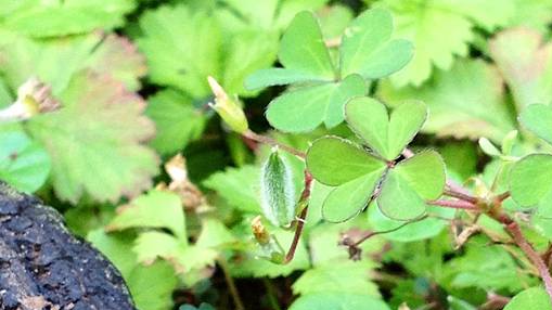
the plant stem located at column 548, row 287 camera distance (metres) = 0.17
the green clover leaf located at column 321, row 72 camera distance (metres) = 0.20
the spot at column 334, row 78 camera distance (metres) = 0.20
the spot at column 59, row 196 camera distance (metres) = 0.23
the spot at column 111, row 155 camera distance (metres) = 0.23
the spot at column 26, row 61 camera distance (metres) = 0.23
